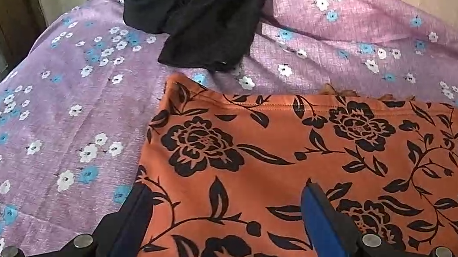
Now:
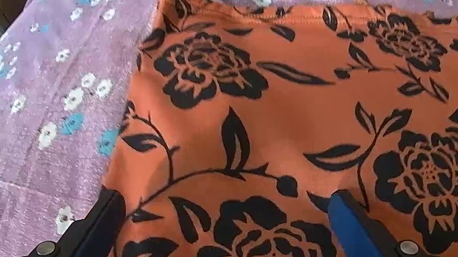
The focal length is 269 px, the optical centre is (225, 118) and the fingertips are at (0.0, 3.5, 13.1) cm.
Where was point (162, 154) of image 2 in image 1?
[167, 207]
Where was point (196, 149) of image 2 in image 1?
[191, 203]
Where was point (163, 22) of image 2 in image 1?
[168, 105]
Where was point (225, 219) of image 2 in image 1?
[208, 250]
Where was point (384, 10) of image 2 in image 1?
[344, 98]
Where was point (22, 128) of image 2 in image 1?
[39, 170]
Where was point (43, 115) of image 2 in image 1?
[60, 163]
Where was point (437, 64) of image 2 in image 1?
[382, 144]
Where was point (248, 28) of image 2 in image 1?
[233, 114]
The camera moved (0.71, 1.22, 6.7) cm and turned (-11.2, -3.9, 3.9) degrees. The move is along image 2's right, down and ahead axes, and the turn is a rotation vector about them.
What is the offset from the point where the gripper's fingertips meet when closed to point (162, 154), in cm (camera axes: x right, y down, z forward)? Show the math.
Same point in image 1: (167, 207)
Lens distortion: small
Without the rotation = (167, 207) rotated by (11.2, 3.9, -3.9) degrees = (192, 154)
Disparity in x = 192 - 162 = 30 px
Pixels from centre = 192 - 225 = -33 px
Depth = (focal length · move right - pixels from centre · move ahead) / disparity = (269 · 0.71 - (-33) · 6.7) / 30 = (190.99 - (-221.1)) / 30 = 412.09 / 30 = 13.7 cm
Right of the camera = (x - centre x) · depth / focal length = (162 - 225) · 13.7 / 269 = -3.2 cm
Down from the camera = (y - centre y) · depth / focal length = (154 - 118) · 13.7 / 269 = 1.8 cm
Offset = (right, down, depth) - fingertips = (-3.2, 1.8, 13.7) - (0.0, 3.5, 13.1) = (-3.2, -1.7, 0.6) cm
Would closing now pinch that exact spot? maybe
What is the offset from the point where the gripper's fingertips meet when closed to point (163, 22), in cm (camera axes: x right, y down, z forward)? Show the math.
Same point in image 1: (168, 105)
Lens distortion: too large to triangulate
Estimated depth ≈ 20.6 cm
Right of the camera ≈ -5.1 cm
Down from the camera ≈ -7.8 cm
Offset = (right, down, depth) - fingertips = (-5.1, -7.8, 20.6) - (0.0, 3.5, 13.1) = (-5.1, -11.3, 7.5) cm
Would closing now pinch that exact spot? no
